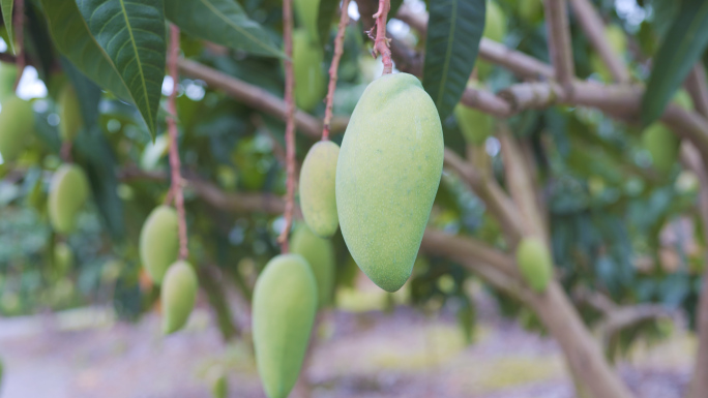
**Question:** I need to know which of the thick tree branch near (x=257, y=98) and the large green mango near (x=389, y=177) is farther from the camera.
**Answer:** The thick tree branch.

**Question:** Width of the large green mango near (x=389, y=177) please. A rough figure will do. Say it as you would aloud.
**Answer:** Fifty-eight millimetres.

**Question:** Width of the thin brown stem near (x=175, y=149) please. A rough figure will do. Say it as you would aloud.
**Answer:** Five millimetres.

**Question:** depth of the thin brown stem near (x=175, y=149)
A rough figure will do. Say it as you would aloud.
**Answer:** Six hundred eighty-nine millimetres.

**Question:** Please, the length of the large green mango near (x=389, y=177)? A rough figure will do. Say it as you would aloud.
**Answer:** One hundred twenty-one millimetres.

